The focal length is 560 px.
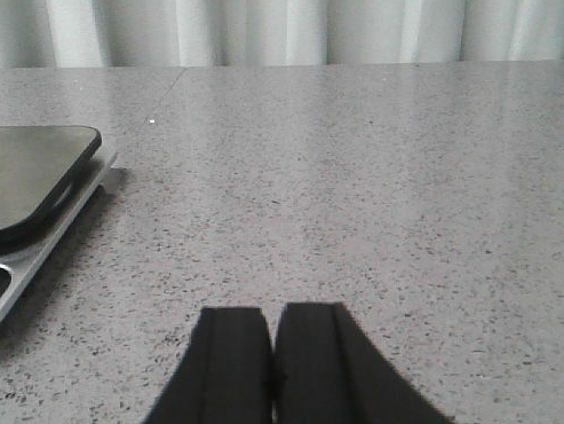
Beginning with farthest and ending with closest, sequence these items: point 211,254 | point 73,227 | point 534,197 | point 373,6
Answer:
point 373,6
point 534,197
point 73,227
point 211,254

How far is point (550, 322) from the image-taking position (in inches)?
9.98

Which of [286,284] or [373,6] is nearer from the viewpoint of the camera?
[286,284]

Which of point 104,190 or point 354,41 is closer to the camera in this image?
point 104,190

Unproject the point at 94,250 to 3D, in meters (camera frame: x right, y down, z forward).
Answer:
(-0.104, 0.021, 0.309)

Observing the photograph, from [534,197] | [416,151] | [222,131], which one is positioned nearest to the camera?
[534,197]

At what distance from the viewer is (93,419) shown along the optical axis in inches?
8.15

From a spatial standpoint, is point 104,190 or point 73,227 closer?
point 73,227

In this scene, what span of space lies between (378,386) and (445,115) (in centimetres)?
45.5

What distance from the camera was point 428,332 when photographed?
0.813 feet

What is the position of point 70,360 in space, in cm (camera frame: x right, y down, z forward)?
(-8.8, 6.1, 23.4)

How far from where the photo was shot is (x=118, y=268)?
0.293 meters

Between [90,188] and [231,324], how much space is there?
0.844 ft

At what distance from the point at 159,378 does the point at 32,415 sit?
4.7cm

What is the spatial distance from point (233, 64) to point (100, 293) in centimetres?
48.8

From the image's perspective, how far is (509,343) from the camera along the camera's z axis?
9.55 inches

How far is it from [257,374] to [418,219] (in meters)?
0.265

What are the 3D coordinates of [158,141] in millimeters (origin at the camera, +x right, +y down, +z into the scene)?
(-102, -58, 458)

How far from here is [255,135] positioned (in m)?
0.465

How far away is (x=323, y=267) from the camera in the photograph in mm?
292

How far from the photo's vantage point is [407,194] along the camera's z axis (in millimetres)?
364

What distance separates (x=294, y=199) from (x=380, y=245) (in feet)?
0.237

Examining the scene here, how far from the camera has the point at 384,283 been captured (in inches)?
10.99
